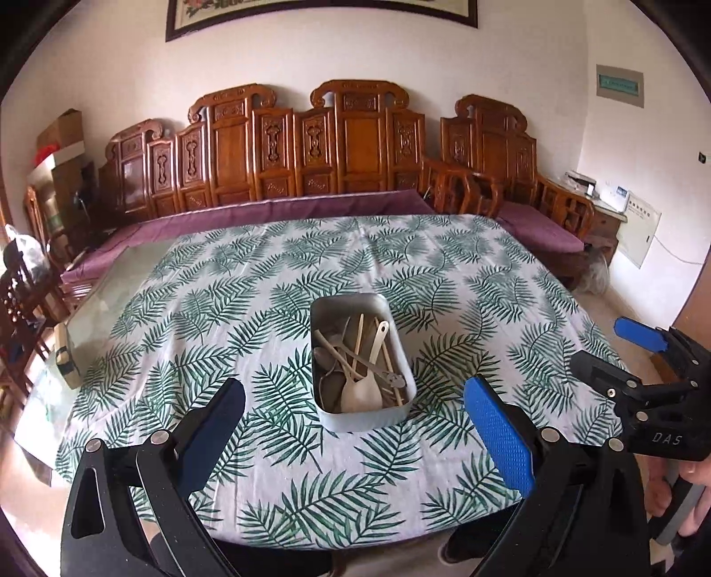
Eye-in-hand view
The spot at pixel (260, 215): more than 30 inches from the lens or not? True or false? True
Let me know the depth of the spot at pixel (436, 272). Roughly 23.6 inches
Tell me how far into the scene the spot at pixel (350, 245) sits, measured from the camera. Roughly 27.2 inches
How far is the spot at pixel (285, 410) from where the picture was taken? Roughly 13.5 inches
